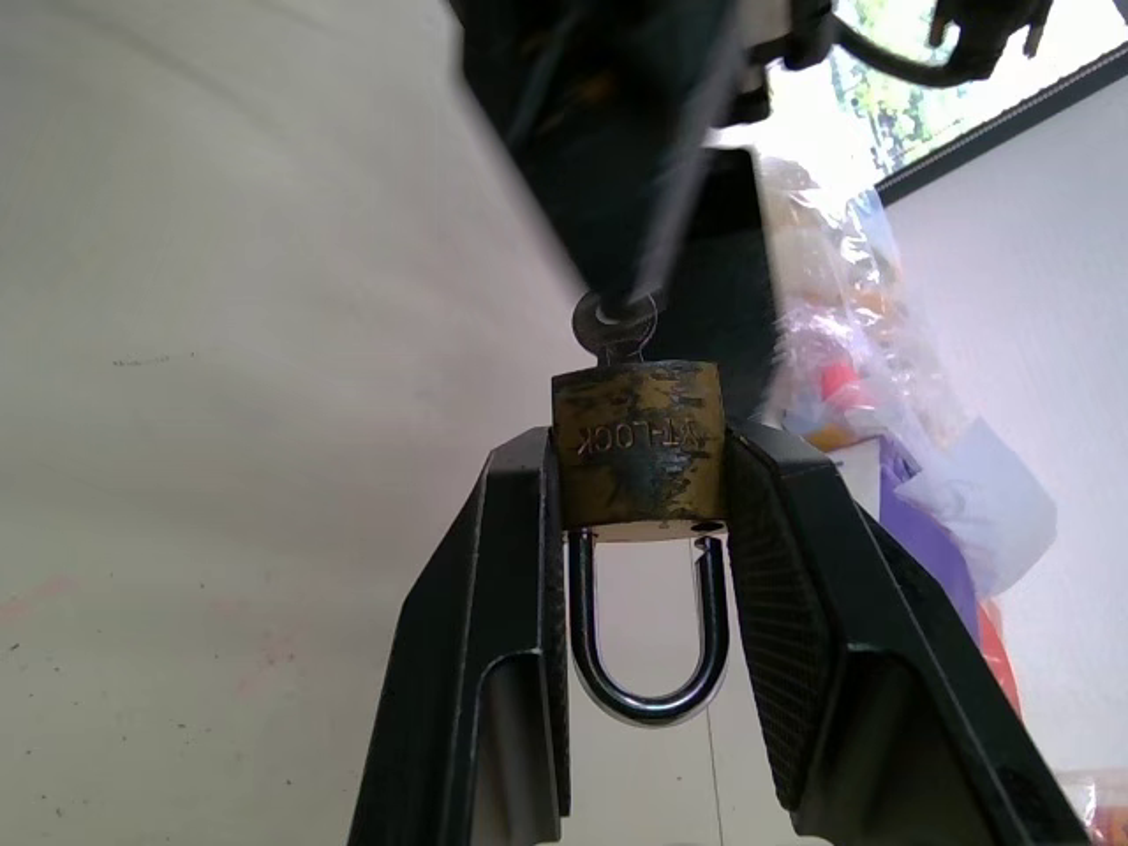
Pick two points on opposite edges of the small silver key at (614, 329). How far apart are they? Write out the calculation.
Real size ≈ 1.2 cm
Edges: (573, 328), (654, 331)
Size in the image = √((654 - 573)² + (331 - 328)²) = 81 px
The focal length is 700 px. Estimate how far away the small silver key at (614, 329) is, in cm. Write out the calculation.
Distance from the camera = focal length × real size / size in the image = 700 × 1.2 / 81 = 10.4 cm
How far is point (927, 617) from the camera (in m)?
0.060
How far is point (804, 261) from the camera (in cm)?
46.4
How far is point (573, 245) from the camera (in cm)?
9.8
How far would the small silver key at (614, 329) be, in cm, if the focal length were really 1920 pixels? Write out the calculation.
Distance from the camera = focal length × real size / size in the image = 1920 × 1.2 / 81 = 28.4 cm
